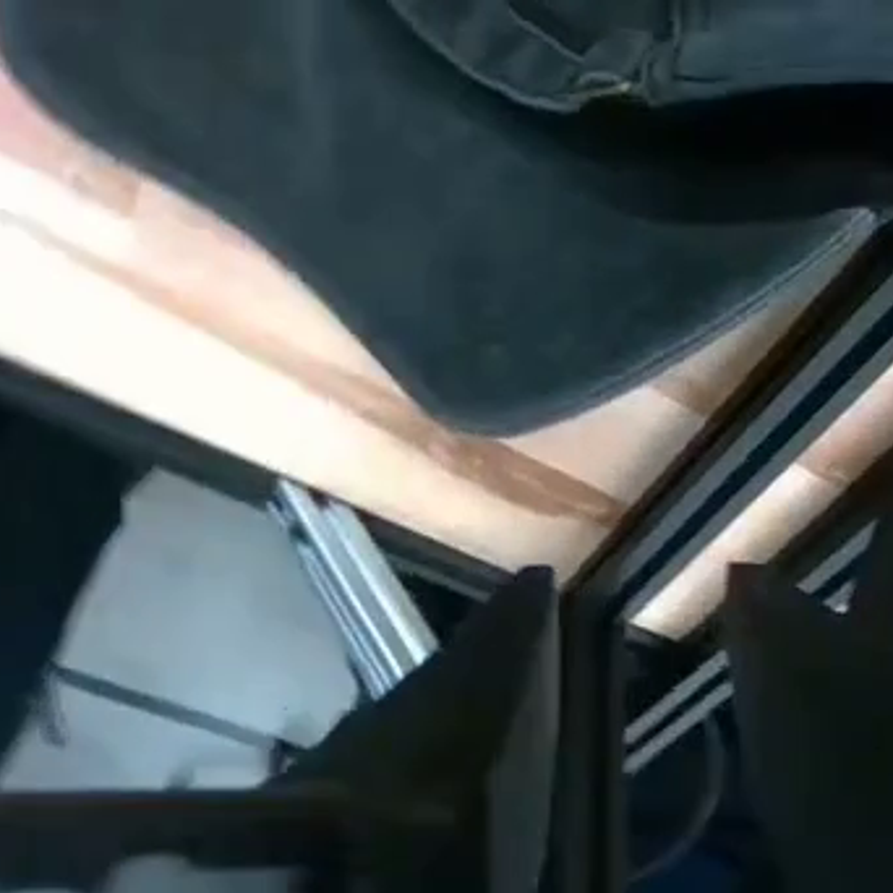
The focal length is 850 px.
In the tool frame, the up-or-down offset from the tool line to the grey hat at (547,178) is 0.049 m up.
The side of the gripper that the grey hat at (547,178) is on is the left.
